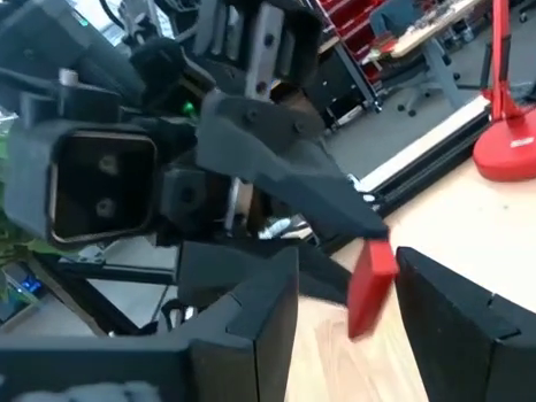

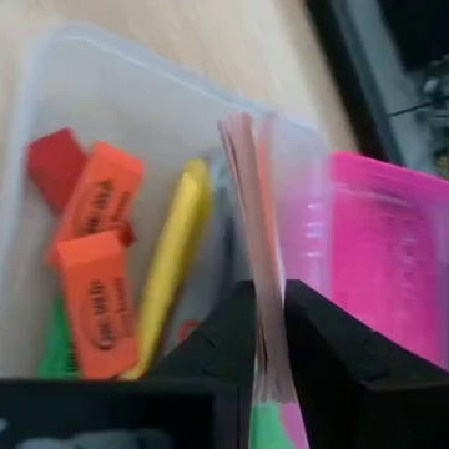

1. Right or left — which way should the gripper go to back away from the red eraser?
right
